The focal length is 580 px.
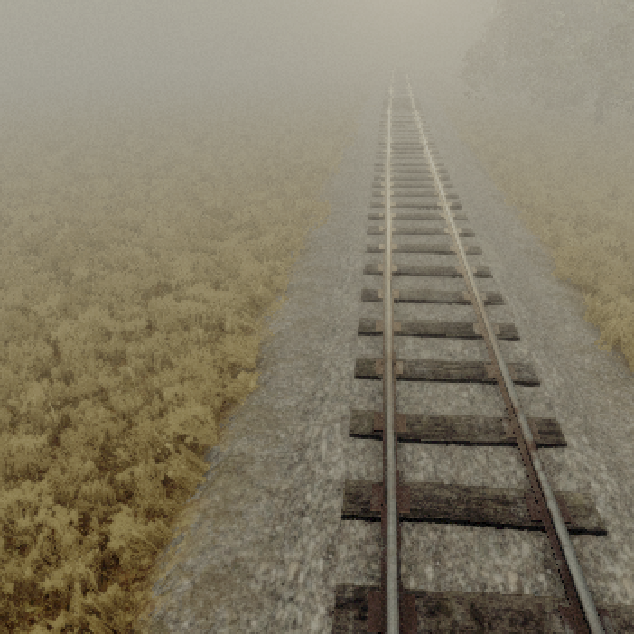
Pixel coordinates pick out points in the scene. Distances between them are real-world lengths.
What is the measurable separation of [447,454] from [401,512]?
1094 mm

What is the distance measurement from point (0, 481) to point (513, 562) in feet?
18.9

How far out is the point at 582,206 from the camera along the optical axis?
601 inches

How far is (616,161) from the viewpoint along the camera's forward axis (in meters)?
21.2

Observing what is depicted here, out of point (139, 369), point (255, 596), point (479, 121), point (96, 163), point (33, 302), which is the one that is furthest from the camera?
point (479, 121)

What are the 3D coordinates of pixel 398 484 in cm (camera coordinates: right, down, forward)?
(85, 168, 640)

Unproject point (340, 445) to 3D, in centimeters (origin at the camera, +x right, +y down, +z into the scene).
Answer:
(28, 142, 708)

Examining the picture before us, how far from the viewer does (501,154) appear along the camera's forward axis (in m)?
22.2

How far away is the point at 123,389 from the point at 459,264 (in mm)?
6817

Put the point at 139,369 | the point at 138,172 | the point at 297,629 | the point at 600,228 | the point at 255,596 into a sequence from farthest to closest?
the point at 138,172, the point at 600,228, the point at 139,369, the point at 255,596, the point at 297,629

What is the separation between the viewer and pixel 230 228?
1481cm

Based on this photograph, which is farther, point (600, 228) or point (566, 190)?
point (566, 190)

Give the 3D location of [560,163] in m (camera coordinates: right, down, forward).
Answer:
(9.38, -5.99, 21.40)

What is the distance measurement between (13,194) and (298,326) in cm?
1381

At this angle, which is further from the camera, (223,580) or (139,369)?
(139,369)

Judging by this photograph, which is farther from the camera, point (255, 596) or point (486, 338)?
point (486, 338)

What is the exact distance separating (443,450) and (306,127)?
2592 cm

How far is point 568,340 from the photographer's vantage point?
937 cm

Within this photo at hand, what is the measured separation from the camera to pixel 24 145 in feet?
87.2

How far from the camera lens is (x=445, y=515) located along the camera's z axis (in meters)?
6.06

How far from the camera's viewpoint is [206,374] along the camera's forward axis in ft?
29.4
